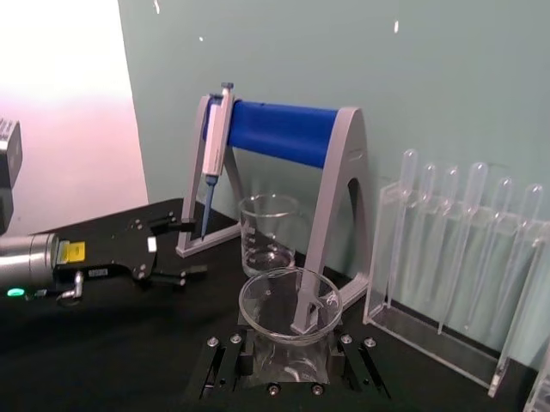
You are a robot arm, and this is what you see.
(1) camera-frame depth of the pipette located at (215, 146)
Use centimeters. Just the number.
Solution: 49.8
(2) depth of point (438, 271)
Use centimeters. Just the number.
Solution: 42.1
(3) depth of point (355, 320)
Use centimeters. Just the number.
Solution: 44.5
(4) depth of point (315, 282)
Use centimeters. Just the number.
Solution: 16.3
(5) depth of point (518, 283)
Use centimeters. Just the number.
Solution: 35.9
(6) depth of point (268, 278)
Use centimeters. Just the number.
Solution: 16.4
